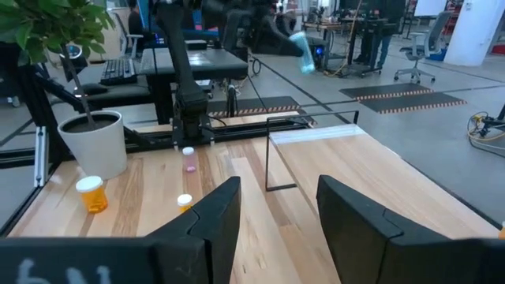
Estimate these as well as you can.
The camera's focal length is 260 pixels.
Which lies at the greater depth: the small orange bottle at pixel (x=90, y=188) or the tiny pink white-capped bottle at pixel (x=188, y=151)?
the tiny pink white-capped bottle
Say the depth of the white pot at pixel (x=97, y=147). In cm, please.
57.4 centimeters
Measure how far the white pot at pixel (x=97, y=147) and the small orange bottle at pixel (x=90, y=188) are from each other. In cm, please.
11.4 centimeters
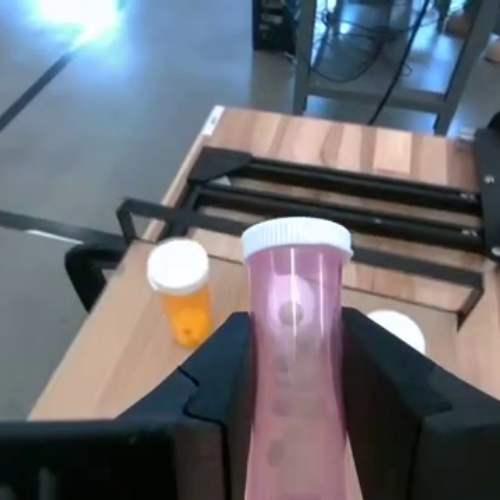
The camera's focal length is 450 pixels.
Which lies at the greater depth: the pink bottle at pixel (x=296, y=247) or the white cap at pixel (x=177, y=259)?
the white cap
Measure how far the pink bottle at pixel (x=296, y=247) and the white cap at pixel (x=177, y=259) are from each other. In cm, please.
10.4 centimeters
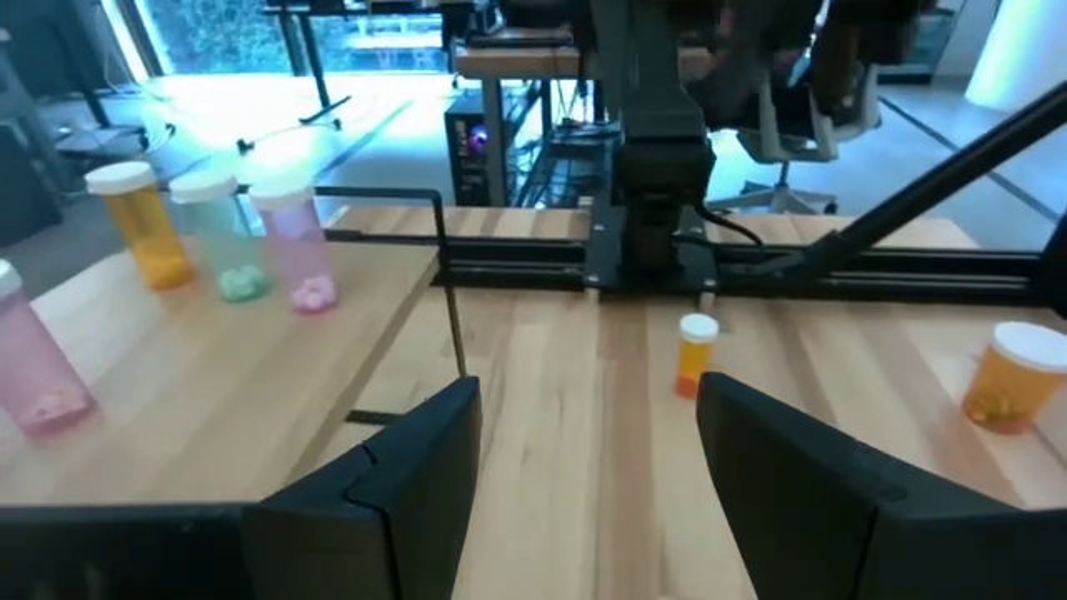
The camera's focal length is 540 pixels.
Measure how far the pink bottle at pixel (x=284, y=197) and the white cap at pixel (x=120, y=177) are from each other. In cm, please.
9.2 centimeters
